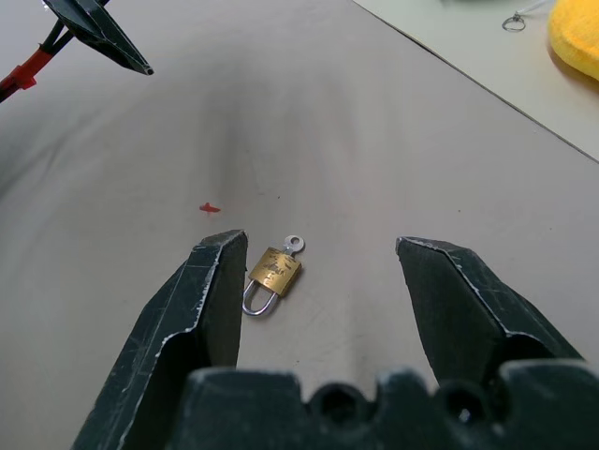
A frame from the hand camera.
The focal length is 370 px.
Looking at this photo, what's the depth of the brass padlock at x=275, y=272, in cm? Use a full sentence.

Seen from the camera, the brass padlock at x=275, y=272 lies at a depth of 20.5 centimeters.

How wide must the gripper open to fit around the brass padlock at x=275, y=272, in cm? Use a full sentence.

For the brass padlock at x=275, y=272, the width is 2.3 centimeters.

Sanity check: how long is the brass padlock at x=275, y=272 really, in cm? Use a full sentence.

The real-world length of the brass padlock at x=275, y=272 comes to approximately 5.5 centimeters.

